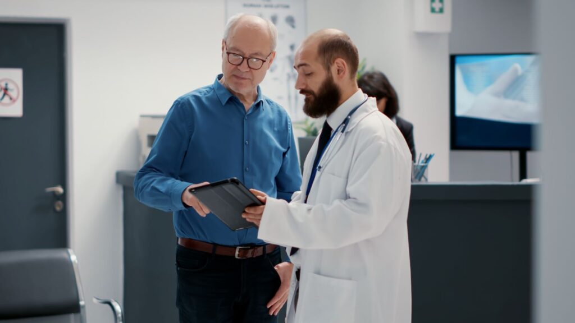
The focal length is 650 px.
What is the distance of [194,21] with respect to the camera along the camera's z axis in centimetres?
472

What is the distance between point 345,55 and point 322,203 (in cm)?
40

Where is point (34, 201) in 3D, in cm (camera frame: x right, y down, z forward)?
(-176, 28, 456)

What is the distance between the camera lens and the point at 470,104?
5102 millimetres

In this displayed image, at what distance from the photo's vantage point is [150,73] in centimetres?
464

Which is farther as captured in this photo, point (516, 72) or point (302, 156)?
point (516, 72)

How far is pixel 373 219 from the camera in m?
1.53

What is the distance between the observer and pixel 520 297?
2.77 metres

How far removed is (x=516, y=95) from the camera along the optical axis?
5.14 metres

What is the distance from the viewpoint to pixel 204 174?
76.6 inches

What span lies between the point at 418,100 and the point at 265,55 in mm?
3017

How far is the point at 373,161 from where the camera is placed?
1544 millimetres

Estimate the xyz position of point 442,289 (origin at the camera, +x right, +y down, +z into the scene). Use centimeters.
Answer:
(66, 55, 279)

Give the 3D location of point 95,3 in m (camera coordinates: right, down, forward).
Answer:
(-1.32, -1.08, 4.49)

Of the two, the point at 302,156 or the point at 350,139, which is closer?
the point at 350,139

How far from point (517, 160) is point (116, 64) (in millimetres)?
3478

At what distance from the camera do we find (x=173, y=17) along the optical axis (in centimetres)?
469

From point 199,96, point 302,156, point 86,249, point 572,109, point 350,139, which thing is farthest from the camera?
point 86,249

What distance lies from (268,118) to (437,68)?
9.96ft

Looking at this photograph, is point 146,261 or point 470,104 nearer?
point 146,261

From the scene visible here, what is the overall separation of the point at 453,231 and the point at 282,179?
3.20ft

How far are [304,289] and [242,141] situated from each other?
21.5 inches

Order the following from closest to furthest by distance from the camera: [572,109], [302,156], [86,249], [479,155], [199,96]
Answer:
[572,109]
[199,96]
[302,156]
[86,249]
[479,155]
